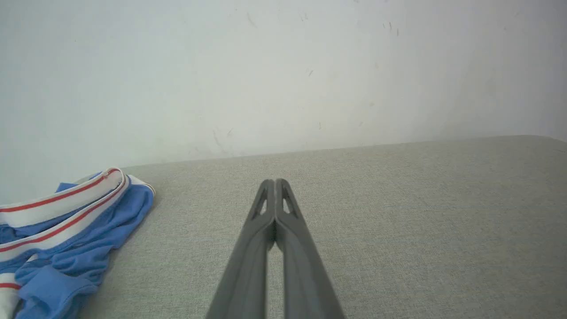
<question>Of point (x=307, y=103) and the garment at (x=66, y=239), which one is farther from the camera?</question>
<answer>It would be point (x=307, y=103).</answer>
<question>I want to know how far point (x=470, y=127) is from the camera.</question>
<answer>Looks like 593mm.</answer>
<question>Given point (x=244, y=209) and point (x=398, y=283), return the one farther from the camera.</question>
<answer>It's point (x=244, y=209).</answer>
